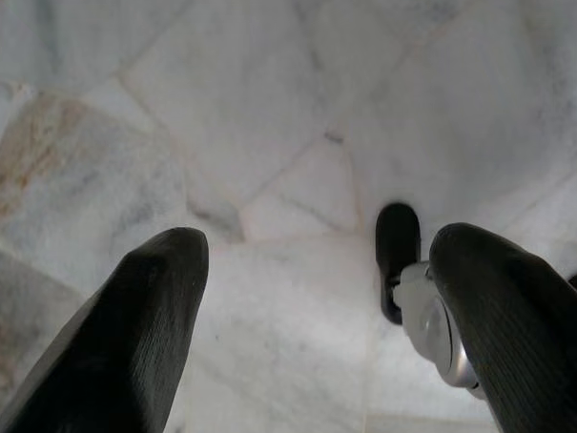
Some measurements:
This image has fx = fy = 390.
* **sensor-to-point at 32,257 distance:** 737 millimeters
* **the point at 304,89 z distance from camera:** 650 millimeters
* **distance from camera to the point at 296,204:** 665 millimeters
